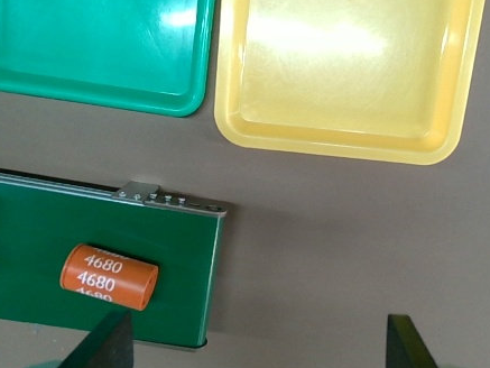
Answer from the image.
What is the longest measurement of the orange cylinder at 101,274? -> ~8.9cm
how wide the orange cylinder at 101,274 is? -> ~4.4cm
